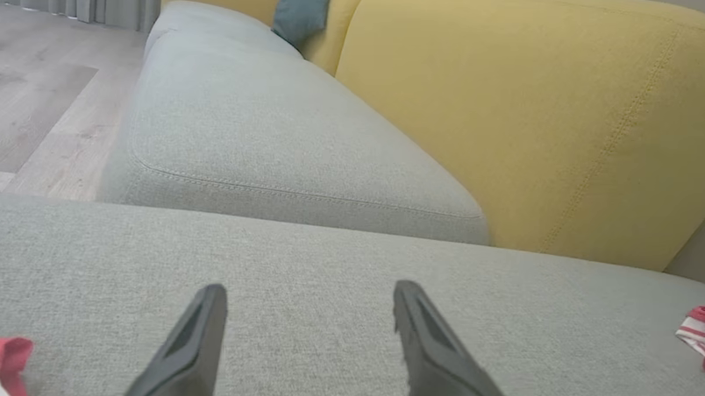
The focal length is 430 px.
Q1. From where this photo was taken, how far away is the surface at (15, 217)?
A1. approximately 268 mm

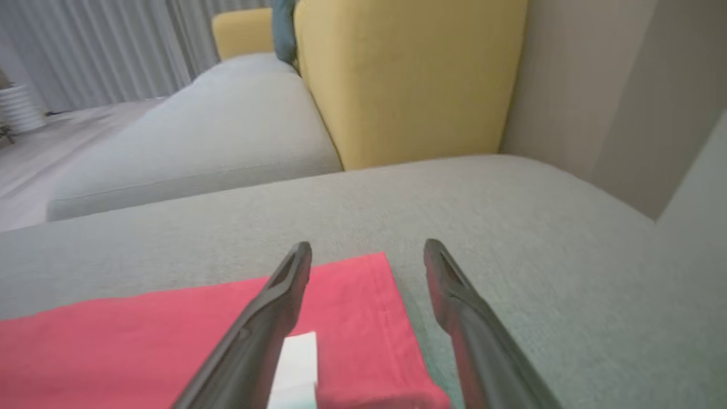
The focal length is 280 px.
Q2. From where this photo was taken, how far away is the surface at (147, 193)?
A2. approximately 489 mm

